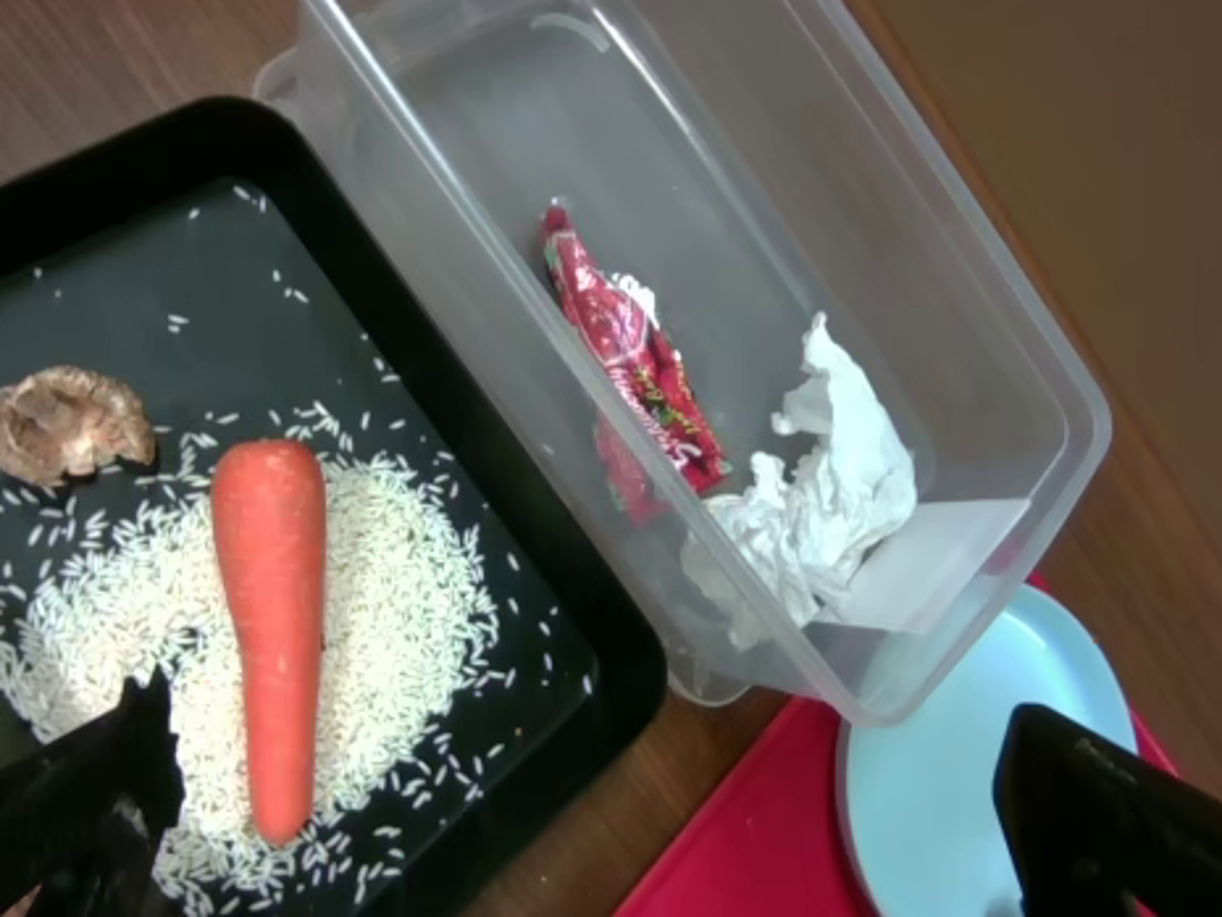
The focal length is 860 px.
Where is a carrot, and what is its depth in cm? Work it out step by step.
Position in the image: (269, 484)
Edge pixels: (269, 442), (269, 839)
Span in the image = 839 − 442 = 397 px
Real span ≈ 12.9 cm
Distance = focal length × real span ÷ span in the image = 860 × 12.9 ÷ 397 = 27.9 cm
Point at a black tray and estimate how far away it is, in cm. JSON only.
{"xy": [30, 282], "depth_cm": 29.2}
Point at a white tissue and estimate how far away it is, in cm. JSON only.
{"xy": [808, 521], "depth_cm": 33.3}
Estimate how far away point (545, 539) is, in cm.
33.0
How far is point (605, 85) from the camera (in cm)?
40.5
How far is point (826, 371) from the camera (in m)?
0.355
